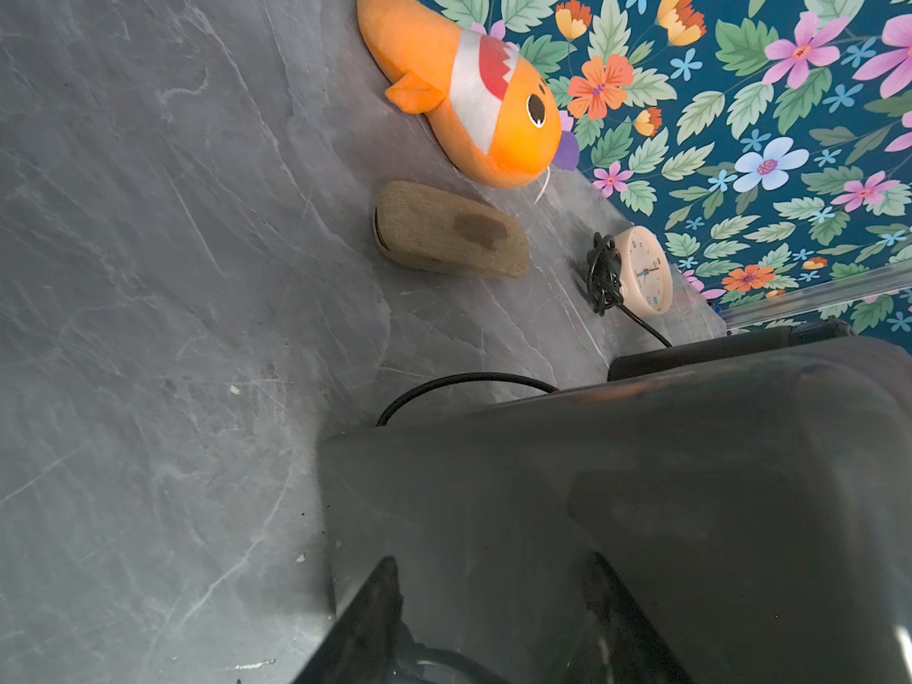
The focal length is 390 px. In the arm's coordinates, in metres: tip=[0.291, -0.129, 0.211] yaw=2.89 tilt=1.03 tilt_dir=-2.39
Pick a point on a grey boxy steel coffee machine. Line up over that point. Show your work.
Grey boxy steel coffee machine: pixel (653, 498)
Going straight down, the gripper lands at: (277, 530)
Error right in the picture: about 0.014 m
Error up in the picture: about 0.016 m
Picture right, in the arm's axes = (cos(yaw), sin(yaw)) = (cos(2.89), sin(2.89)) = (-0.969, 0.249)
Picture up, in the arm's axes = (-sin(yaw), cos(yaw)) = (-0.249, -0.969)
Move = error right * picture right + error up * picture up = 0.014 * (-0.969, 0.249) + 0.016 * (-0.249, -0.969) = (-0.018, -0.012) m
New position = tip + move = (0.291, -0.129) + (-0.018, -0.012) = (0.273, -0.141) m
Distance to move = sqrt((-0.018)^2 + (-0.012)^2) = 0.022 m
Lined up to begin with (within 0.02 m)? 0.022 >= 0.02, so no
